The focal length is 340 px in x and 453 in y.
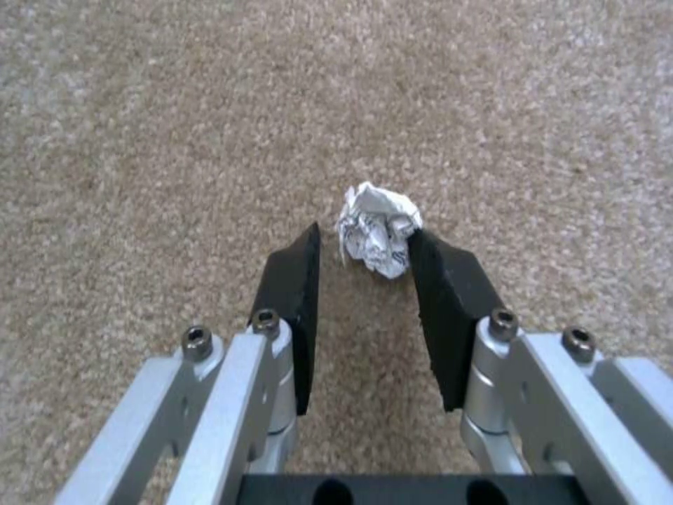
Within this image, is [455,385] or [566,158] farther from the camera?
[566,158]

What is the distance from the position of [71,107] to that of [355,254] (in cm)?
13.5

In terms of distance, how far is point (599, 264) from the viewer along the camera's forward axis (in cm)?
14.6

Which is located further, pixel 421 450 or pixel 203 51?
pixel 203 51

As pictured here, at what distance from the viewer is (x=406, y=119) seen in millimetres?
159

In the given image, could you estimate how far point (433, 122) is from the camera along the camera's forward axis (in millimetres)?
160

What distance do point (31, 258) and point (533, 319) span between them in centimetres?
20.1

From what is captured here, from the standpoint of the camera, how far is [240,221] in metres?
0.14

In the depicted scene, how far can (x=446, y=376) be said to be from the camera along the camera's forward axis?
0.10 m

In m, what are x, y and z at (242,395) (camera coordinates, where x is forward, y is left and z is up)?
(0.061, 0.017, -0.019)

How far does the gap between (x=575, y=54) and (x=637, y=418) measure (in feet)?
0.54

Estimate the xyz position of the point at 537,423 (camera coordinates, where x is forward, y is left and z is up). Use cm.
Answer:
(6.5, -3.9, -2.4)

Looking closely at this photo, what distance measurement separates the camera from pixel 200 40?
16.1cm

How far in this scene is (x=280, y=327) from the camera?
0.272ft

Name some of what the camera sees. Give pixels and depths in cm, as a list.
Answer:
- crumpled white paper ball [378,228]: 13.1 cm

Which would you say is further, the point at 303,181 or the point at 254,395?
the point at 303,181

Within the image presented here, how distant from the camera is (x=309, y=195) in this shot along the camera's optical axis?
0.15m

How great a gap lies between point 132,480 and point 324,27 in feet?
0.53
